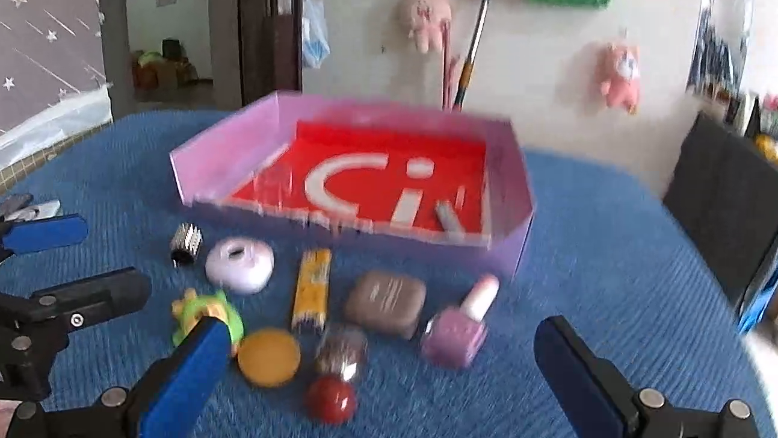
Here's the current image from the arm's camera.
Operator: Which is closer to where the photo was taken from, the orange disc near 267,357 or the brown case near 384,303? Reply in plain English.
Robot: Out of the orange disc near 267,357 and the brown case near 384,303, closest to the camera is the orange disc.
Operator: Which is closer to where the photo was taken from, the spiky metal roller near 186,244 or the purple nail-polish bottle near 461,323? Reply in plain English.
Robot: Out of the spiky metal roller near 186,244 and the purple nail-polish bottle near 461,323, closest to the camera is the purple nail-polish bottle.
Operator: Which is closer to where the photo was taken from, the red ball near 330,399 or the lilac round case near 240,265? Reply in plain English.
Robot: Out of the red ball near 330,399 and the lilac round case near 240,265, closest to the camera is the red ball.
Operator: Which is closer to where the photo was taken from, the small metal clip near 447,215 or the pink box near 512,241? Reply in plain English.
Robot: Out of the small metal clip near 447,215 and the pink box near 512,241, closest to the camera is the pink box.
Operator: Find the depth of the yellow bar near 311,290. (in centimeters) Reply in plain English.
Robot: Relative to the camera, the yellow bar near 311,290 sits at a depth of 25.1 centimeters.
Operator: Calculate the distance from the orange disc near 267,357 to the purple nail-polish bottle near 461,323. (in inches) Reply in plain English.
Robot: Going straight from the orange disc near 267,357 to the purple nail-polish bottle near 461,323 covers 4.7 inches.
